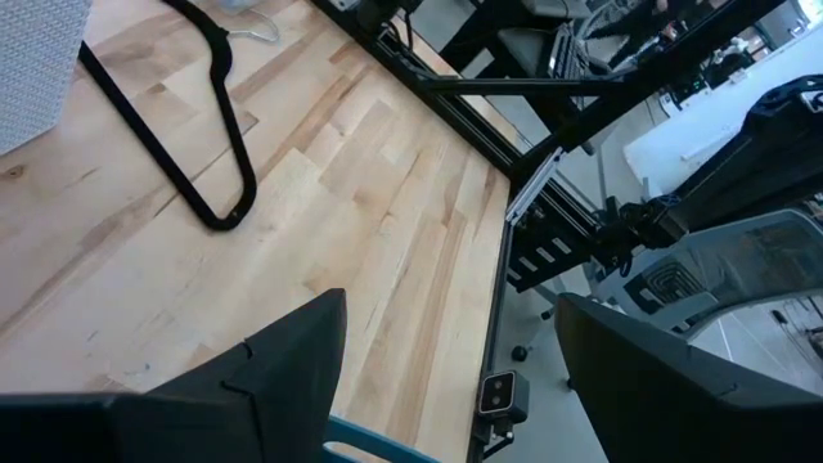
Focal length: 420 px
Question: does the white perforated plastic basket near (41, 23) fall within 10 cm of gripper tips
Yes or no?
Answer: no

